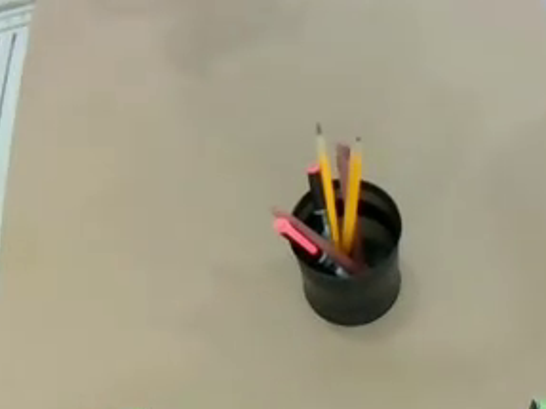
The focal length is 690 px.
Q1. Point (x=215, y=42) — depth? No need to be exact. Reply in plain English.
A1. Roughly 743 mm.

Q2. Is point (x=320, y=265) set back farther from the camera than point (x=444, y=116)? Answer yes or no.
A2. No.

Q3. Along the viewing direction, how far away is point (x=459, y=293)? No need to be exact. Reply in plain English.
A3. 555 mm from the camera.

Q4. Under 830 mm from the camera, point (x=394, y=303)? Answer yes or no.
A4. Yes.

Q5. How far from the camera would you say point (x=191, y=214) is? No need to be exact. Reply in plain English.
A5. About 637 mm from the camera.

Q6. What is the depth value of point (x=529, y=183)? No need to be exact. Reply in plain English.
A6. Maybe 597 mm.

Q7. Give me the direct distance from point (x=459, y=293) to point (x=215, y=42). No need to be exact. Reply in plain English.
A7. About 382 mm.

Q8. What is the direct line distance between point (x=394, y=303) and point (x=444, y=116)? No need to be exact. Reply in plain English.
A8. Approximately 199 mm.

